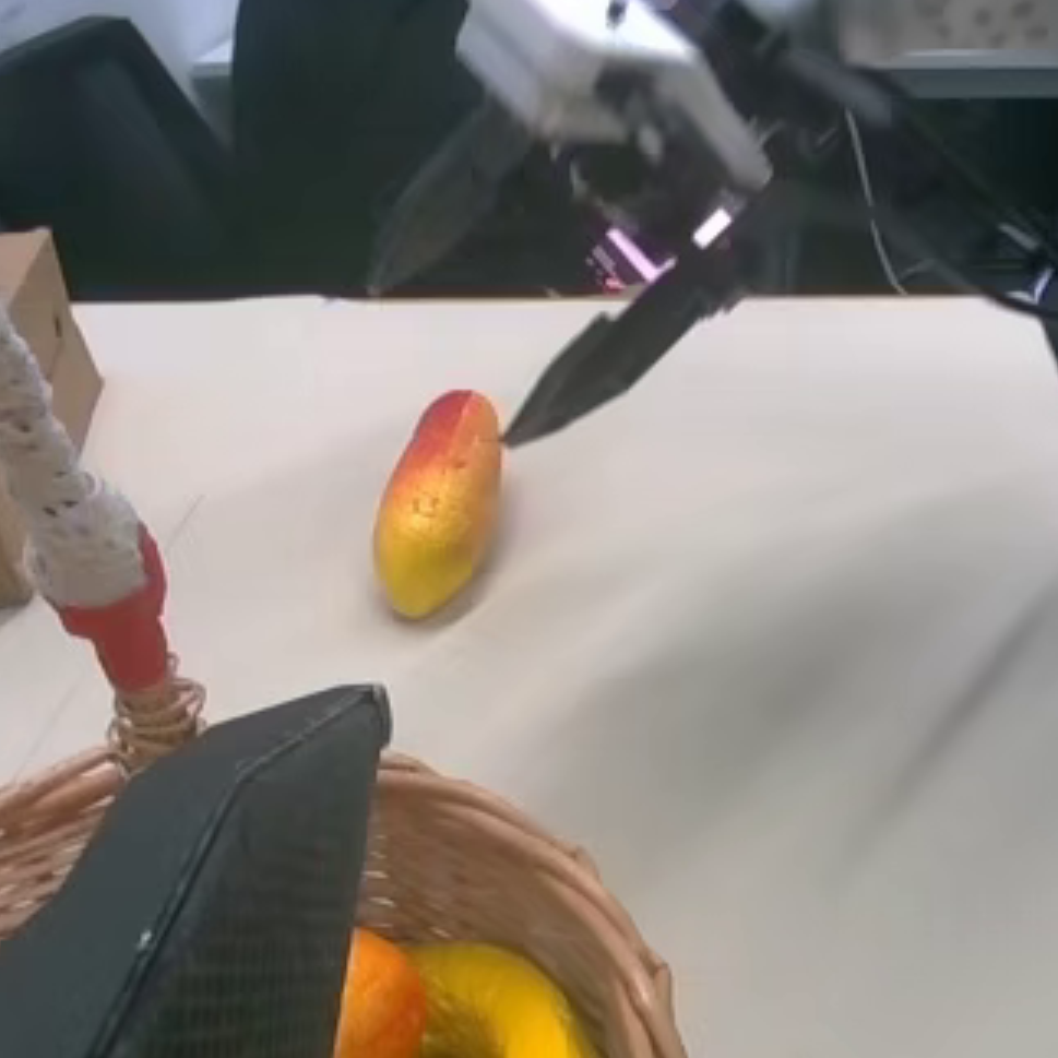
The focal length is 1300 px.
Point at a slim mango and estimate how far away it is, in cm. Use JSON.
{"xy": [437, 502], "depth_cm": 50.8}
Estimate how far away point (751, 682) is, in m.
0.462
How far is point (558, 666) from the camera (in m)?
0.473
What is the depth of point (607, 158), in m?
0.327
